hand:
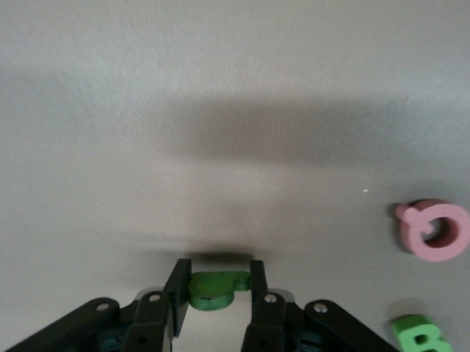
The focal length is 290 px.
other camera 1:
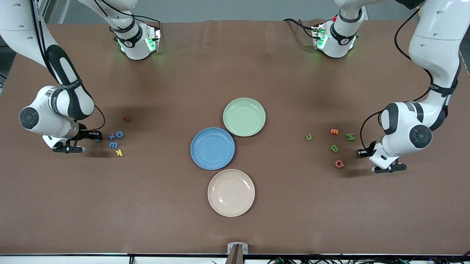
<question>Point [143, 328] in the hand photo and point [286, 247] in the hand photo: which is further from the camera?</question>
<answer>point [286, 247] in the hand photo</answer>
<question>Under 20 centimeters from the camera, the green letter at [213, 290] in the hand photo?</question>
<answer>yep</answer>
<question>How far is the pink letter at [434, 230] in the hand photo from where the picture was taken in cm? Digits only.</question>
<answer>15.4</answer>
